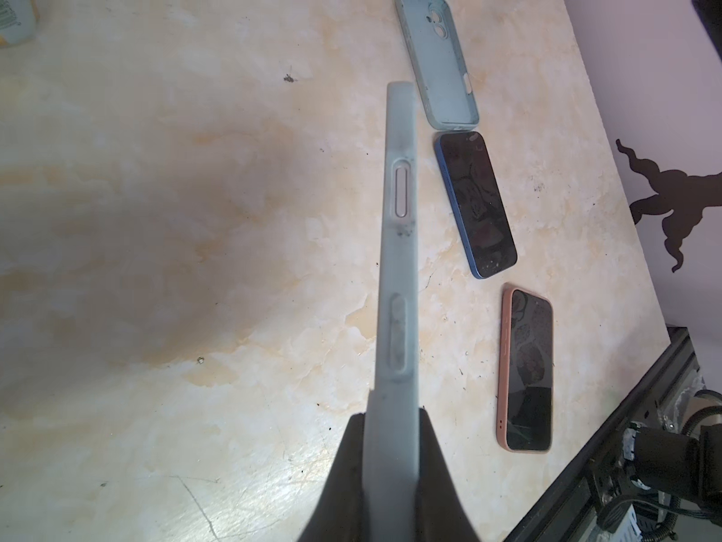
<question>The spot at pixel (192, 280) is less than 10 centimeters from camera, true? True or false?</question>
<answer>false</answer>
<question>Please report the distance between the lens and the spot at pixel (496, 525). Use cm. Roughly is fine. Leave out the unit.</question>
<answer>27</answer>
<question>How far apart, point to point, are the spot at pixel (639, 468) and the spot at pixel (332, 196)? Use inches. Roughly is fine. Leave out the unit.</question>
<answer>18</answer>
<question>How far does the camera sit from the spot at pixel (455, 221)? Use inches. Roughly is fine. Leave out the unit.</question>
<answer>12</answer>
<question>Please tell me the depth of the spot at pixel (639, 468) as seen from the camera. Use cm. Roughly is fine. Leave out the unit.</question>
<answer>34</answer>
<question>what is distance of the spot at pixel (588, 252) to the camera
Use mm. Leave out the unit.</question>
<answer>419</answer>
